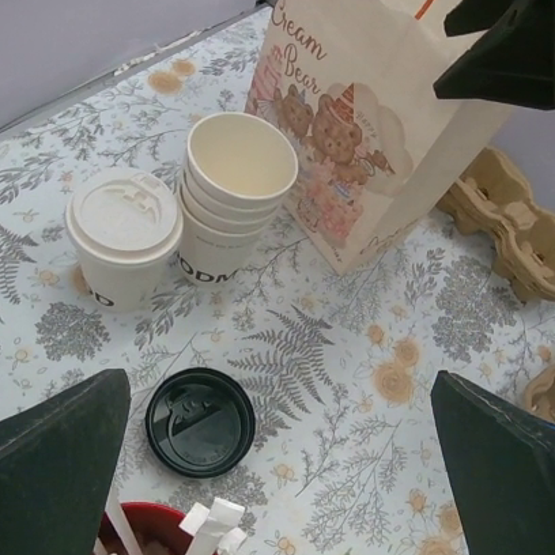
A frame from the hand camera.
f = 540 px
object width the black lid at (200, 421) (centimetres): 9.3
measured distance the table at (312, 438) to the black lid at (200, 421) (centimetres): 10.8
